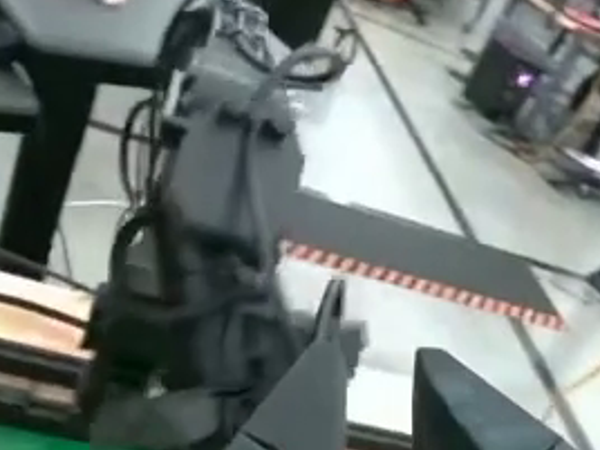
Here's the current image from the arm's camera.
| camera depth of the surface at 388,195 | 10.9 feet |
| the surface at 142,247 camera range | 1.4 feet |
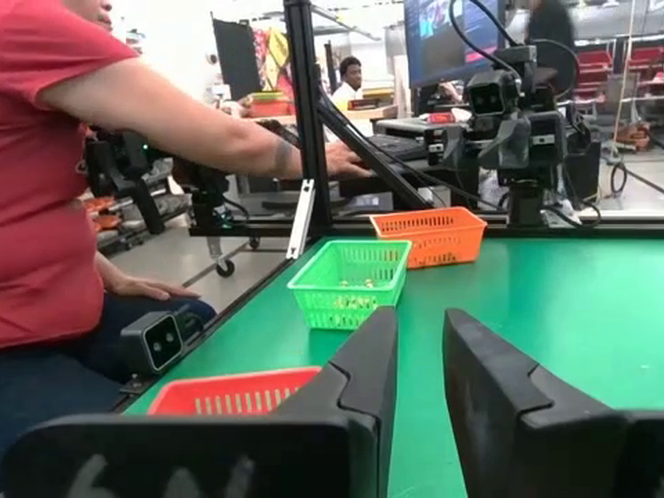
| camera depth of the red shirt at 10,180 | 1.9 feet |
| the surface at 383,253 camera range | 2.2 feet |
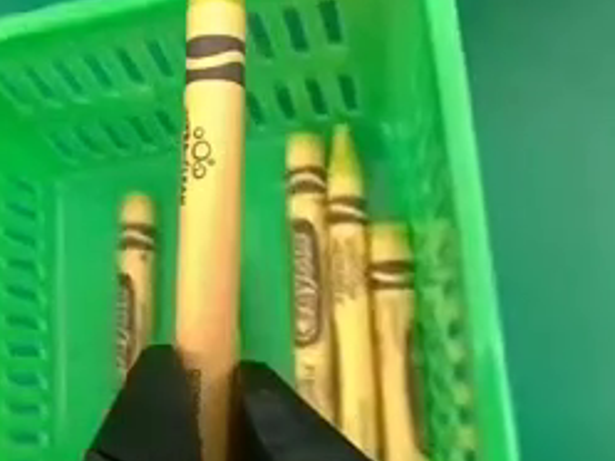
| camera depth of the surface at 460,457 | 0.5 feet |
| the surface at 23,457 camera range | 0.6 feet |
